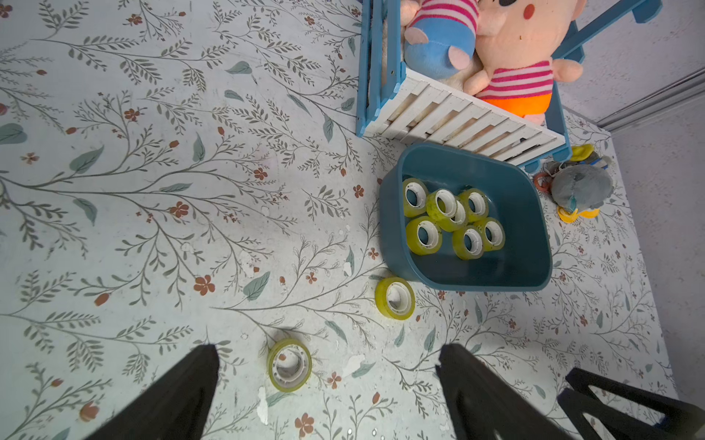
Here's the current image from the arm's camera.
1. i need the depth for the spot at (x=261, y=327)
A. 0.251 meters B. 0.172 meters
A.
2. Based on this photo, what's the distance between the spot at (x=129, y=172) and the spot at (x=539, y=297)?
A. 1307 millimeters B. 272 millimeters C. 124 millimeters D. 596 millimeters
D.
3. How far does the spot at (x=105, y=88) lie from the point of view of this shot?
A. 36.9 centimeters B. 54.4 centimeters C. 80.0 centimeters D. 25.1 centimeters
D.
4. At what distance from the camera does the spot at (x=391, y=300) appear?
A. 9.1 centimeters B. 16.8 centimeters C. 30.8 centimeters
C.
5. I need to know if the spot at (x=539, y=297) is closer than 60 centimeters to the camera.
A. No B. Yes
B.
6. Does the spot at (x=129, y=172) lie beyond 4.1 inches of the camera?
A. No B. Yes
B.
